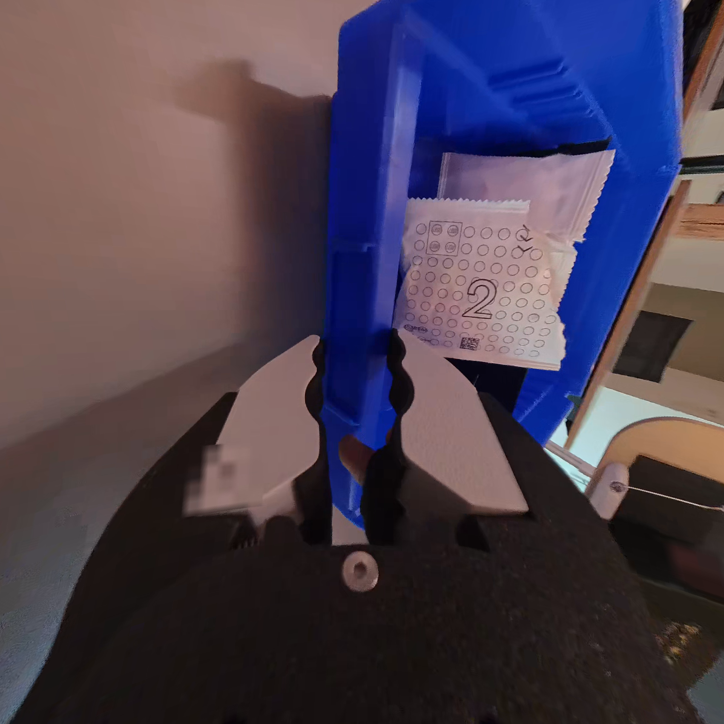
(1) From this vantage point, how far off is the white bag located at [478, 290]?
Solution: Roughly 6.8 in
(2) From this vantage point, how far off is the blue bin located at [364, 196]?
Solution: Roughly 4.1 in
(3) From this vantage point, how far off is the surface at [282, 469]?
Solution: Roughly 2.7 in
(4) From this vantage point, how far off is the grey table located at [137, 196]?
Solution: Roughly 3.7 in
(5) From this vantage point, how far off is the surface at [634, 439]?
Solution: Roughly 11.4 in
